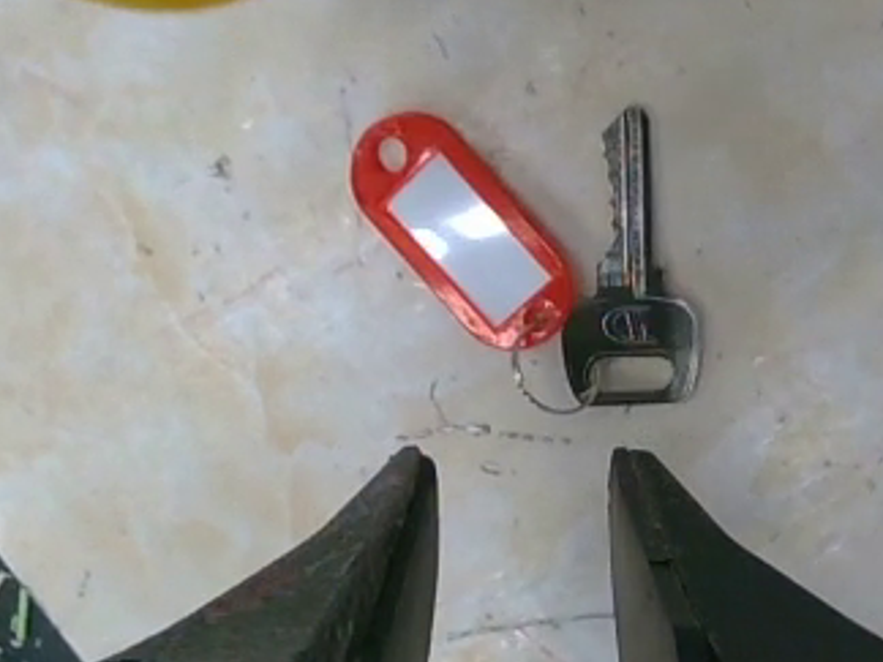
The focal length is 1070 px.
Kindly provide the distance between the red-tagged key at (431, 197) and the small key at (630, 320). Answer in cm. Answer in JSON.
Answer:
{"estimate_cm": 4.2}
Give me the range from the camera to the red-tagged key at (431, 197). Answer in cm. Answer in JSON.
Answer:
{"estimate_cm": 19.0}
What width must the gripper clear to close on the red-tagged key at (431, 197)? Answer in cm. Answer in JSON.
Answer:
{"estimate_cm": 2.2}
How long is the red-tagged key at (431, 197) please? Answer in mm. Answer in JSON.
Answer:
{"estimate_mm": 49}
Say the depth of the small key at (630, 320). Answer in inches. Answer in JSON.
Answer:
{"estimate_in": 7.5}
